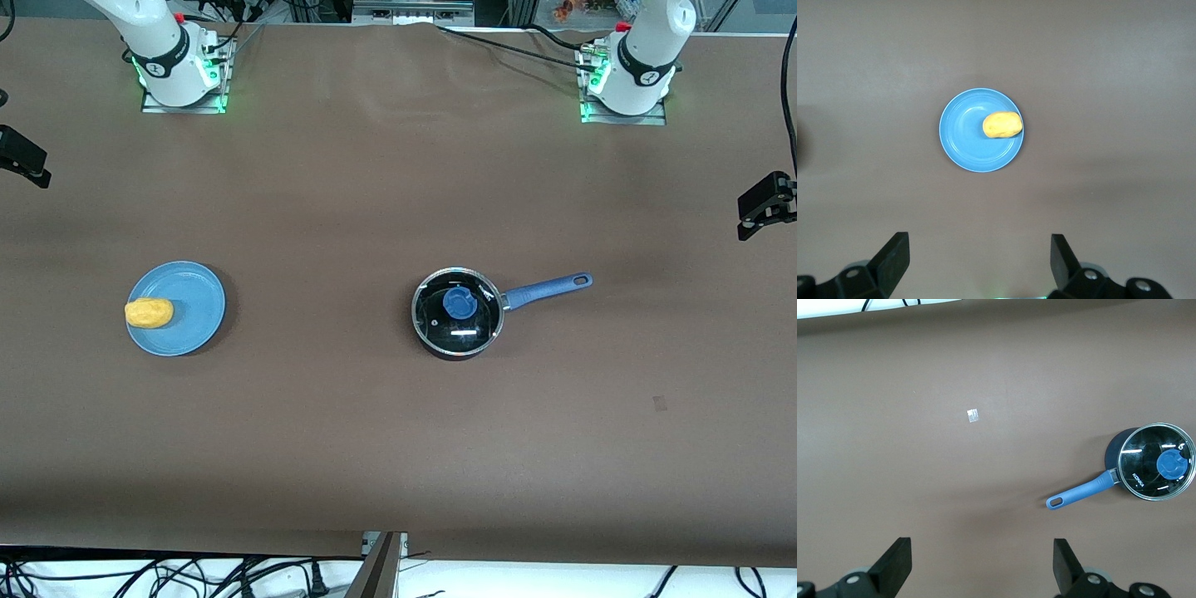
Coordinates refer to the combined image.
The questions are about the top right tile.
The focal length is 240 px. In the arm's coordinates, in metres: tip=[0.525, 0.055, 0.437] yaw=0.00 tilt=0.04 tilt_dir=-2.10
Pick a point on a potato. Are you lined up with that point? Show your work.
Potato: at (1002, 125)
Spot straight below the gripper: (996, 147)
Error right in the picture ≈ 0.016 m
Error up in the picture ≈ 0.056 m
Picture right, in the arm's axes = (cos(yaw), sin(yaw)) = (cos(0.00), sin(0.00)) = (1.000, 0.000)
Picture up, in the arm's axes = (-sin(yaw), cos(yaw)) = (0.000, 1.000)
Move = error right × picture right + error up × picture up = 0.016 × (1.000, 0.000) + 0.056 × (0.000, 1.000) = (0.016, 0.056) m
Goal = tip + move = (0.525, 0.055) + (0.016, 0.056) = (0.541, 0.111) m
Distance to move = √(0.016² + 0.056²) = 0.058 m
Lined up (within 0.02 m)? 0.058 ≥ 0.02, so no
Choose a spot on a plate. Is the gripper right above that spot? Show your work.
Plate: at (965, 137)
Spot straight below the gripper: (996, 147)
Error right in the picture ≈ -0.073 m
Error up in the picture ≈ 0.026 m
Picture right, in the arm's axes = (cos(yaw), sin(yaw)) = (cos(0.00), sin(0.00)) = (1.000, 0.000)
Picture up, in the arm's axes = (-sin(yaw), cos(yaw)) = (0.000, 1.000)
Move = error right × picture right + error up × picture up = -0.073 × (1.000, 0.000) + 0.026 × (0.000, 1.000) = (-0.073, 0.026) m
Goal = tip + move = (0.525, 0.055) + (-0.073, 0.026) = (0.452, 0.081) m
Distance to move = √((-0.073)² + 0.026²) = 0.077 m
Lined up (within 0.02 m)? 0.077 ≥ 0.02, so no
